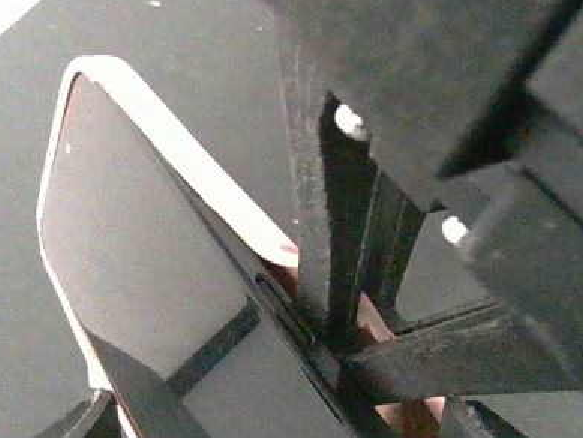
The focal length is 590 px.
Q1. Where along the depth axis is the point at (110, 293), counting from the camera? Reply in plain English.
A1. Roughly 16.5 cm.

Q2. distance between the point at (420, 293) and the point at (110, 293)? Reply in plain English.
A2. About 13.2 cm apart.

Q3. Order the point at (340, 380) and the point at (420, 293) by distance to the camera: which is closest? Reply in plain English.
A3. The point at (340, 380) sits closer.

Q4. Please report the distance between the lens and the point at (430, 435). Reply in plain English.
A4. It's 10.7 cm away.

Q5. Distance of the point at (267, 293) relative to the point at (273, 315)? Reply in plain English.
A5. I'd say 0.5 cm.

Q6. Estimate the distance between the camera and the point at (42, 5). Reply in plain English.
A6. 51.3 cm.

